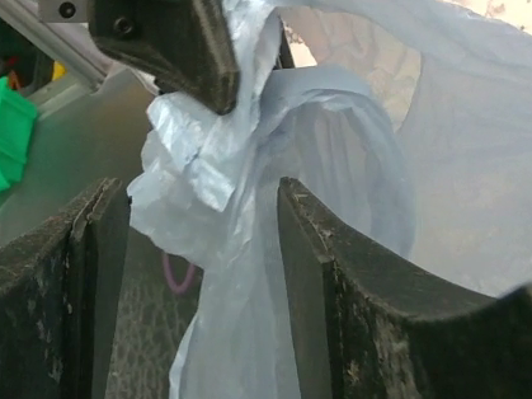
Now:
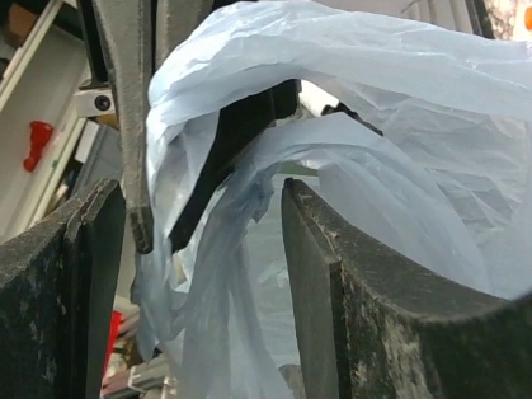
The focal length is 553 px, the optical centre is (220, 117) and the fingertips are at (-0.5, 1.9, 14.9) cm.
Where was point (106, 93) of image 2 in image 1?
[75, 0]
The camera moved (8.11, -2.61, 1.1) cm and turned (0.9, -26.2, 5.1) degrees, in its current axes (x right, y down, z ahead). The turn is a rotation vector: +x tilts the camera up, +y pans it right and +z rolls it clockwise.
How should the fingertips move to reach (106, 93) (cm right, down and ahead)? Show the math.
Match in image 1: (75, 0)
Lens distortion: small
Corrected for the turn = (75, 0) rotated by (-0.9, 26.2, -5.1) degrees = (323, 13)
Parallax in x = 323 − 106 = 217 px
Pixels from centre = 323 − 220 = 103 px
Depth = (focal length × move right − pixels from centre × move ahead) ÷ parallax = (553 × 8.11 − 103 × 1.1) ÷ 217 = (4484.83 − 113.3) ÷ 217 = 4371.53 ÷ 217 = 20.1 cm
Right of the camera = (x − centre x) × depth ÷ focal length = (106 − 220) × 20.1 ÷ 553 = -4.1 cm
Down from the camera = (y − centre y) × depth ÷ focal length = (93 − 117) × 20.1 ÷ 553 = -0.9 cm
From the fingertips = (right, down, depth) − fingertips = (-4.1, -0.9, 20.1) − (-0.5, 1.9, 14.9) = (-3.6, -2.8, 5.2) cm
Between the fingers? no
